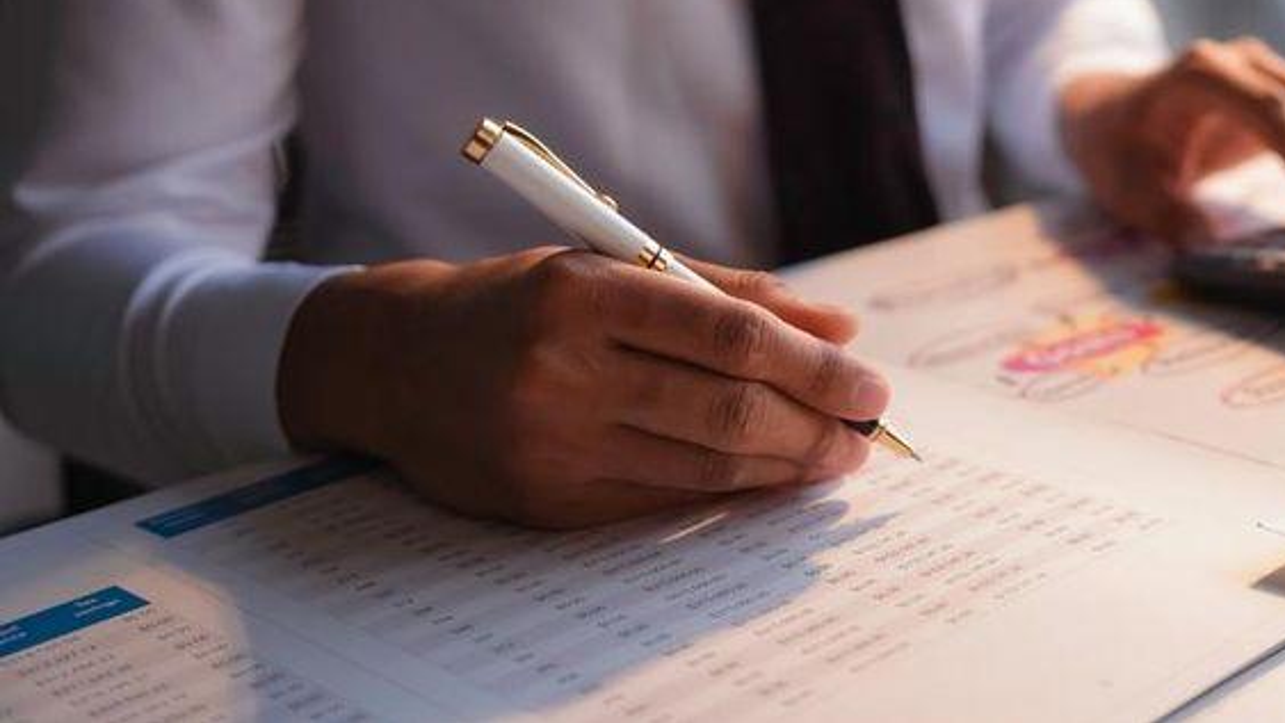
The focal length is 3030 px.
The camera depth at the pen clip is 69 centimetres.
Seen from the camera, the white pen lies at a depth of 70 centimetres.
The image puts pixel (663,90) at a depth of 96 centimetres.
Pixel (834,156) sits 97 centimetres from the camera.
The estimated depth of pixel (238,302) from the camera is 77 centimetres.
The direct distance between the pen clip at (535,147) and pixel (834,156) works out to 29 centimetres.
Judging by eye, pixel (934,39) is 104 centimetres from the camera.
